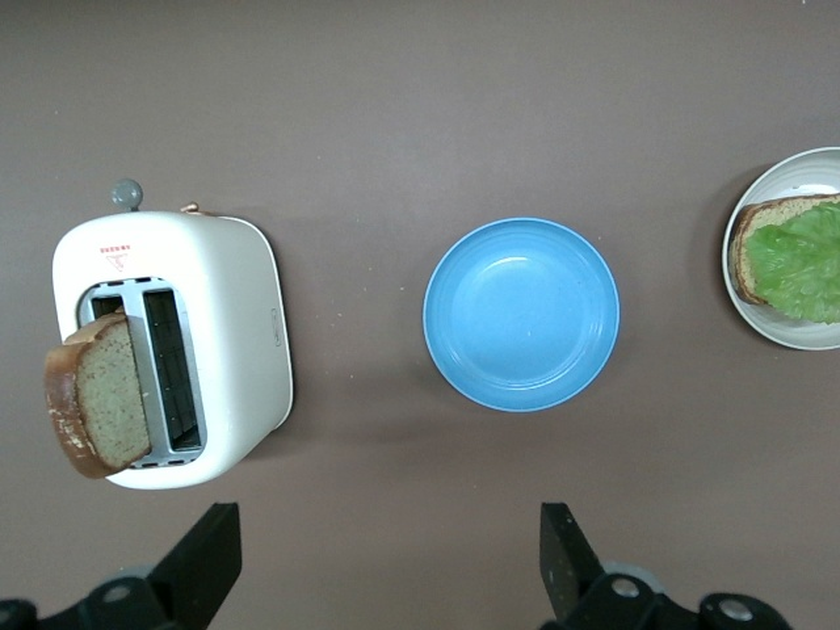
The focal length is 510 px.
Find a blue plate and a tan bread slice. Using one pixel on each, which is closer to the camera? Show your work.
Blue plate: pixel (520, 307), depth: about 53.4 cm
Tan bread slice: pixel (95, 399), depth: about 34.3 cm
Comparison: 34.3 < 53.4
Closer: tan bread slice
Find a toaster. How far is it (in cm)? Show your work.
Location: (190, 274)
Edges: (155, 211), (196, 484)
Apparent size = sqrt((196 - 155)^2 + (484 - 211)^2) = 276 px
True size: about 21.7 cm
Distance = focal length * true size / apparent size = 510 * 21.7 / 276 = 40.1 cm
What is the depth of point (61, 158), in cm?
53.7
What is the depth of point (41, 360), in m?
0.568
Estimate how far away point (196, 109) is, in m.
0.525
